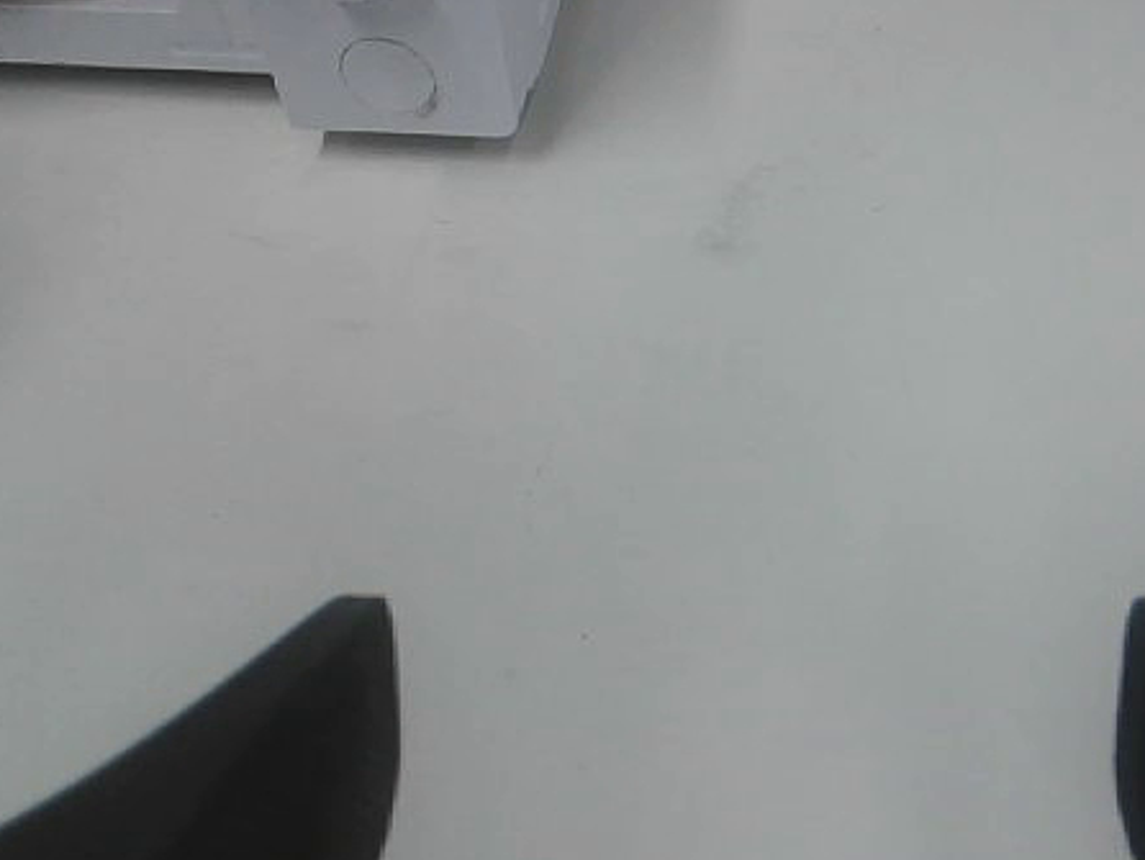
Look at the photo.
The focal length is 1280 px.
Which half of the photo should I crop off to keep the round button at x=388, y=78, left or right? Right
Which thirds line could the round button at x=388, y=78 reach without crossing the centre of the frame: right or left? Left
